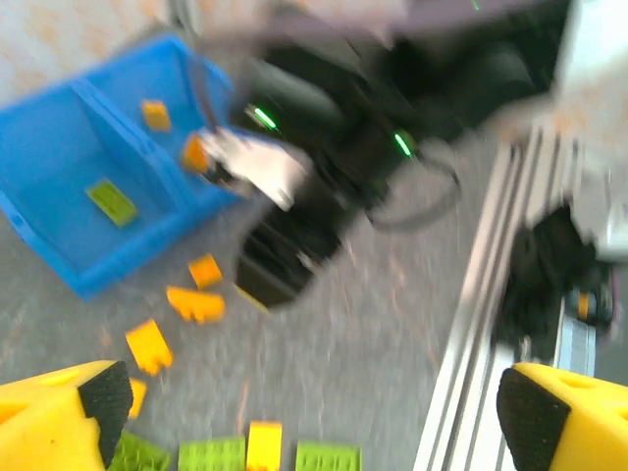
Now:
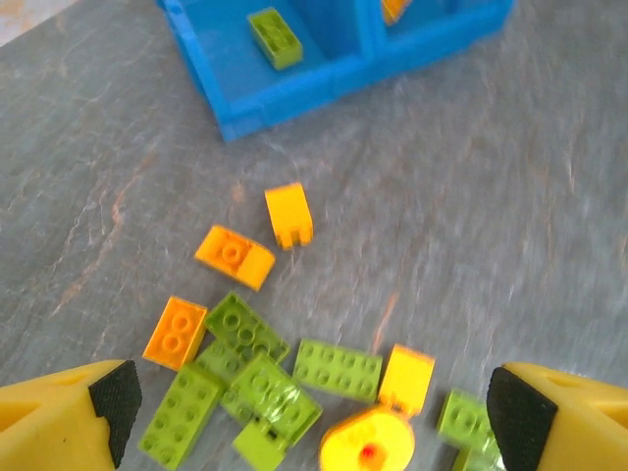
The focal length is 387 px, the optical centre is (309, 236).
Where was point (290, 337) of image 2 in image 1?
[171, 446]
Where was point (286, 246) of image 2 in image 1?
[153, 373]
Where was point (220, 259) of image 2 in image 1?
hidden
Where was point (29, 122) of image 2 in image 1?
out of view
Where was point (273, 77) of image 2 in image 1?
[117, 233]
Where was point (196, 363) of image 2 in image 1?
out of view
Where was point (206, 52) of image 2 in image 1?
[55, 224]
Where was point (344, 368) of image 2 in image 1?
[216, 456]
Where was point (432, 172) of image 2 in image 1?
hidden
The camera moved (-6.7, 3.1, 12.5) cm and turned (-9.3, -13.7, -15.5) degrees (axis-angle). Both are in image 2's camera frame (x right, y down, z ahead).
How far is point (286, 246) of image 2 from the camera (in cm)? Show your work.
Same point in image 1: (153, 373)
Lens distortion: small
Without the rotation = (153, 373) rotated by (9.3, 13.7, 15.5) degrees = (236, 270)
Disparity in x = 236 - 286 = -50 px
Pixels from centre = 236 - 309 = -73 px
Depth = (focal length · move right - pixels from centre · move ahead) / disparity = (387 · (-6.7) - (-73) · 12.5) / (-50) = (-2592.9 - (-912.5)) / (-50) = -1680.4 / (-50) = 33.6 cm
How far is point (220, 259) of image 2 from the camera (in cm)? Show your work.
Same point in image 1: hidden, so can't triangulate
Depth ≈ 31.5 cm
